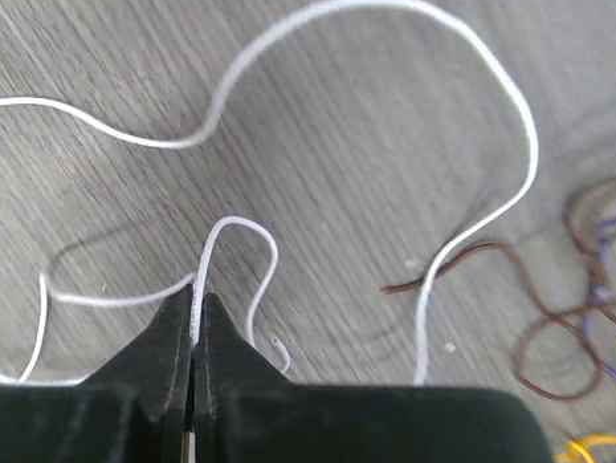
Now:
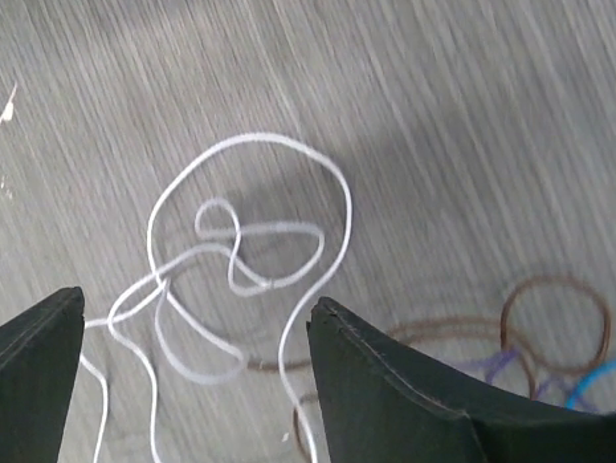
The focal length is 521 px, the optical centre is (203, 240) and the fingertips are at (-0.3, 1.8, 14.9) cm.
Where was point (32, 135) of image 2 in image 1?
[9, 1]
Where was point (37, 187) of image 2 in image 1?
[34, 87]
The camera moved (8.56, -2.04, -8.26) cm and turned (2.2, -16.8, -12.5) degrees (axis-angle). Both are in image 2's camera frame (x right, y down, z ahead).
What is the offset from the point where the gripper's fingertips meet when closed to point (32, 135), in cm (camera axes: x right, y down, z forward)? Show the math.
In image 1: (9, 1)
Lens distortion: small
With the camera's turn undone = (9, 1) rotated by (-2.2, 16.8, 12.5) degrees = (220, 18)
Parallax in x = 220 - 32 = 188 px
Pixels from centre = 220 - 203 = 17 px
Depth = (focal length × move right - pixels from centre × move ahead) / parallax = (521 × 8.56 - 17 × (-8.26)) / 188 = (4459.76 - (-140.42)) / 188 = 4600.18 / 188 = 24.5 cm
Right of the camera = (x - centre x) × depth / focal length = (32 - 203) × 24.5 / 521 = -8.0 cm
Down from the camera = (y - centre y) × depth / focal length = (135 - 240) × 24.5 / 521 = -4.9 cm
Offset = (right, down, depth) - fingertips = (-8.0, -4.9, 24.5) - (-0.3, 1.8, 14.9) = (-7.7, -6.7, 9.6) cm
Would closing now pinch that exact spot? no
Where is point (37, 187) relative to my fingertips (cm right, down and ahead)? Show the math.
In image 1: (34, 87)
Lens distortion: small
With the camera's turn undone = (34, 87) rotated by (-2.2, 16.8, 12.5) degrees = (225, 99)
Parallax in x = 225 - 37 = 188 px
Pixels from centre = 225 - 203 = 22 px
Depth = (focal length × move right - pixels from centre × move ahead) / parallax = (521 × 8.56 - 22 × (-8.26)) / 188 = (4459.76 - (-181.72)) / 188 = 4641.48 / 188 = 24.7 cm
Right of the camera = (x - centre x) × depth / focal length = (37 - 203) × 24.7 / 521 = -7.9 cm
Down from the camera = (y - centre y) × depth / focal length = (187 - 240) × 24.7 / 521 = -2.5 cm
Offset = (right, down, depth) - fingertips = (-7.9, -2.5, 24.7) - (-0.3, 1.8, 14.9) = (-7.6, -4.3, 9.8) cm
Would closing now pinch that exact spot? no
